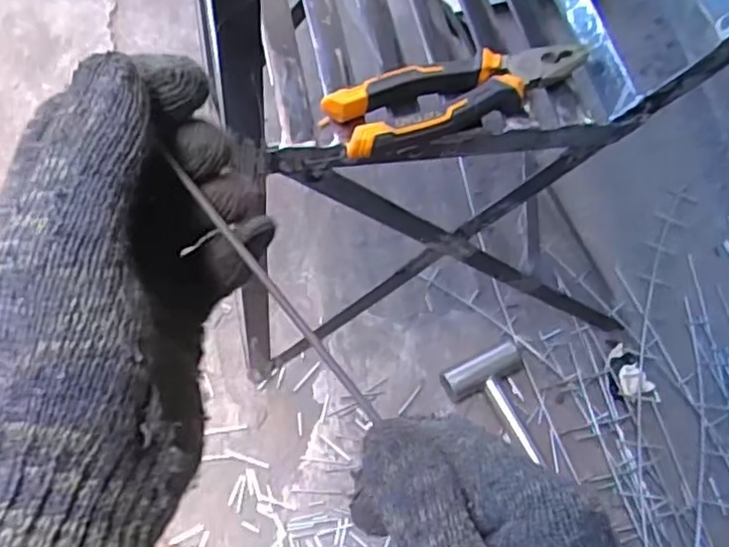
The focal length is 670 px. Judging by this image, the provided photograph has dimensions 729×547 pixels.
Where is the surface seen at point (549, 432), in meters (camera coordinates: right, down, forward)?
(0.217, 0.188, 0.791)

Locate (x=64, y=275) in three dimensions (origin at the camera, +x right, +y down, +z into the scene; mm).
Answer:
(-77, 0, 173)

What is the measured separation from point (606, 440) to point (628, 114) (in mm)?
452

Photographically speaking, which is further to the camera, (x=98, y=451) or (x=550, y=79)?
(x=550, y=79)

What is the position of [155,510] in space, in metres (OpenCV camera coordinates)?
(-0.062, 0.070, 0.200)

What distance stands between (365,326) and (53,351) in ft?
2.211

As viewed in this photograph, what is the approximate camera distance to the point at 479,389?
0.800 metres

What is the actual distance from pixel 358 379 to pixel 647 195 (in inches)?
19.22

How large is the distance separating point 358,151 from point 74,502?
0.945 ft

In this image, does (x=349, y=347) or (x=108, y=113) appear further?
(x=349, y=347)

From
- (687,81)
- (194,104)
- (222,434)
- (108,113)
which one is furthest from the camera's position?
(222,434)

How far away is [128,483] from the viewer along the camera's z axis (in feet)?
0.622

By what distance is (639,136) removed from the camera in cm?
99.6

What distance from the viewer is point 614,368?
2.668 ft

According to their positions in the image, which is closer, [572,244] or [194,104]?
[194,104]

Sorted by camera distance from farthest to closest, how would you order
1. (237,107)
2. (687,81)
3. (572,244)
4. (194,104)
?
(572,244) → (687,81) → (237,107) → (194,104)

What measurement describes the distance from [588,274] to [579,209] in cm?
12.2

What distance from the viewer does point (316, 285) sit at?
0.869 m

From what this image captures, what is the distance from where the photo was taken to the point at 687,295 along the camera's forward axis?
0.880 metres

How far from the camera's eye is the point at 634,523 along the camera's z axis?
29.36 inches

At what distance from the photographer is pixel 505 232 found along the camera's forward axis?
0.911m

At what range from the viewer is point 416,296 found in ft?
2.852

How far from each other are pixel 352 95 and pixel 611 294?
21.74 inches
